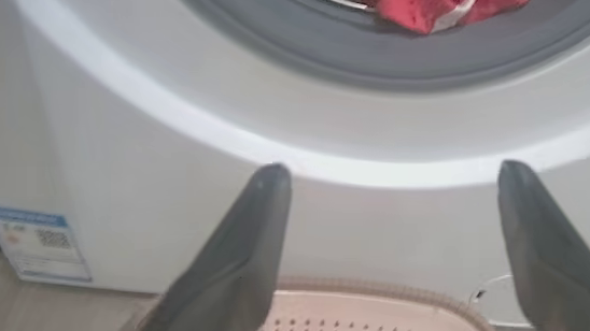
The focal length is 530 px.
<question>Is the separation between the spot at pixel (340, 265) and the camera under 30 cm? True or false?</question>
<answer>False</answer>
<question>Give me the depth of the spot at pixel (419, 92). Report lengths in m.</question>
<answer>0.37 m</answer>
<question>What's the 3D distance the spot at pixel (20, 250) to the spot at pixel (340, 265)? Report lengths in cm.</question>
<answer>31 cm</answer>
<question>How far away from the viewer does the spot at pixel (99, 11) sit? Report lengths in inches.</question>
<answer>14 in</answer>
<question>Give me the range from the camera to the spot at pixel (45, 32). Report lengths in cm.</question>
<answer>36 cm</answer>
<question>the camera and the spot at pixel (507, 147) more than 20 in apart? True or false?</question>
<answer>False</answer>
